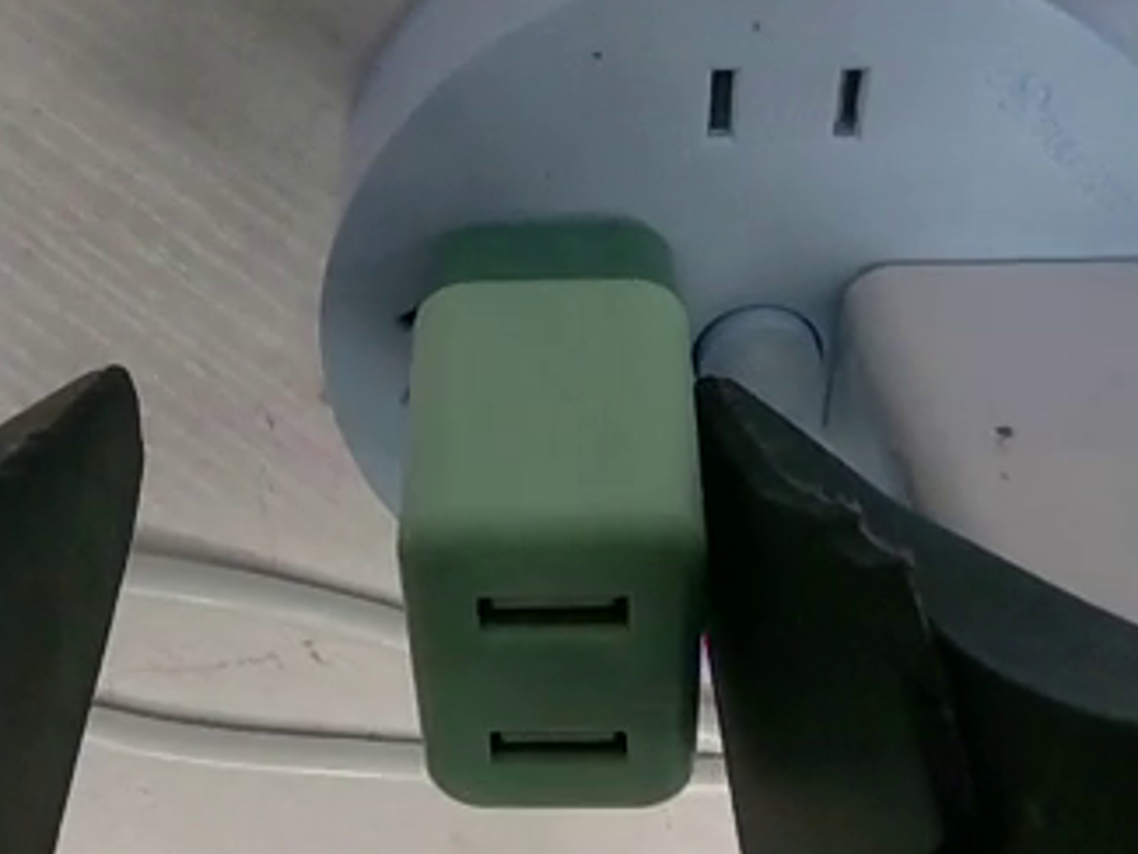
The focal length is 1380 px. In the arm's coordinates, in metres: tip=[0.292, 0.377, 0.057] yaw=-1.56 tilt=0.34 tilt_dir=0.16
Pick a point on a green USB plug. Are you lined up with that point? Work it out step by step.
Green USB plug: at (554, 540)
Spot straight below the gripper: (416, 356)
Offset right in the image ≈ 0.015 m
Offset up in the image ≈ 0.014 m (as if seen from straight overhead; perspective puts the point's pixel below the landing spot)
Image right, in the arm's axes = (cos(yaw), sin(yaw)) = (cos(-1.56), sin(-1.56)) = (0.011, -1.000)
Image up, in the arm's axes = (-sin(yaw), cos(yaw)) = (1.000, 0.011)
Move = offset right × image right + offset up × image up = 0.015 × (0.011, -1.000) + 0.014 × (1.000, 0.011) = (0.014, -0.015) m
Goal = tip + move = (0.292, 0.377) + (0.014, -0.015) = (0.306, 0.362) m
Distance to move = √(0.014² + (-0.015)²) = 0.021 m
Lined up (within 0.02 m)? 0.021 ≥ 0.02, so no
